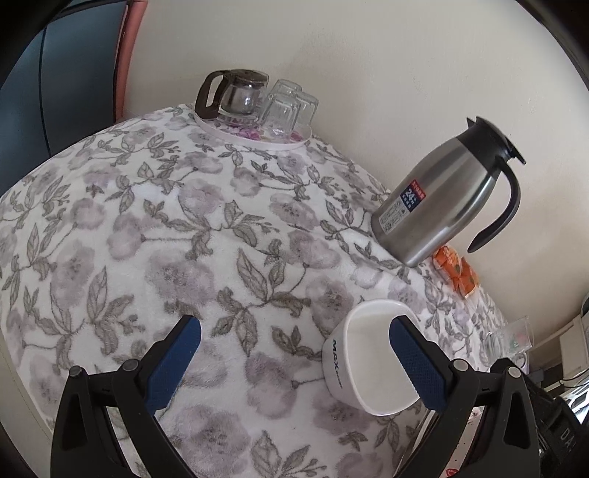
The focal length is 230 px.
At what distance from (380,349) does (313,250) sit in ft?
0.49

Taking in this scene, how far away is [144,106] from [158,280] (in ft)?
3.67

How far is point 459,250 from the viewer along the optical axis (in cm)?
48.9

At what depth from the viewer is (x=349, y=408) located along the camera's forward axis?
0.19 m

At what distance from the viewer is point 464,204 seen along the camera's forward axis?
248 mm

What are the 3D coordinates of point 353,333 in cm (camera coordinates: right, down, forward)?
(6.8, 9.1, 23.8)

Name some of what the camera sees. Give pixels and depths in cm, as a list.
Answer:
- white square bowl (371, 363): 22.9 cm

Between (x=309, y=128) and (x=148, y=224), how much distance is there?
40.4 centimetres

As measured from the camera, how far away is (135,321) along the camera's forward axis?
0.530ft

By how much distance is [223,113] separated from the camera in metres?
0.37

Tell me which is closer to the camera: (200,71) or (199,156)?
(199,156)

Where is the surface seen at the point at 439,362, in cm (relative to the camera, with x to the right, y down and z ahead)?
(5.6, 4.2, 6.6)

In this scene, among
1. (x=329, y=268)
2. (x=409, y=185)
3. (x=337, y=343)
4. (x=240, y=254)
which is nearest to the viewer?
(x=337, y=343)

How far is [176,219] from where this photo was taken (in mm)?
234

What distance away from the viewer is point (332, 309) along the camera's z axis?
251 mm

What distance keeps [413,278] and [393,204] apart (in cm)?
12.3

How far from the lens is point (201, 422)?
138 millimetres

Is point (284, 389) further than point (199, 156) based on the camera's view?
No
